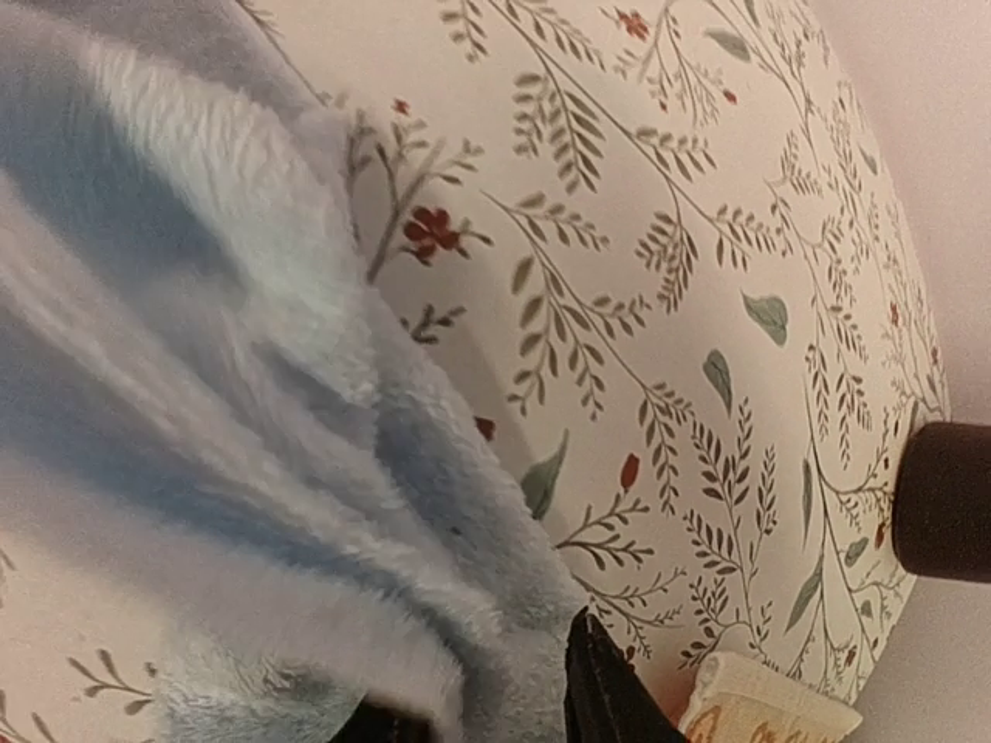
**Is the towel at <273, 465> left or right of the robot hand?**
left

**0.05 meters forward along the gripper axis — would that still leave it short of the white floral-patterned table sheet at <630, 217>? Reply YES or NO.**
YES

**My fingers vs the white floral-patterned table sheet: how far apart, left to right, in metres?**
right by 0.04 meters

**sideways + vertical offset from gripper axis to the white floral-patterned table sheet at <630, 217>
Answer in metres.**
right by 0.04 meters / up by 0.06 meters

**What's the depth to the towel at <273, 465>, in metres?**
0.10 meters

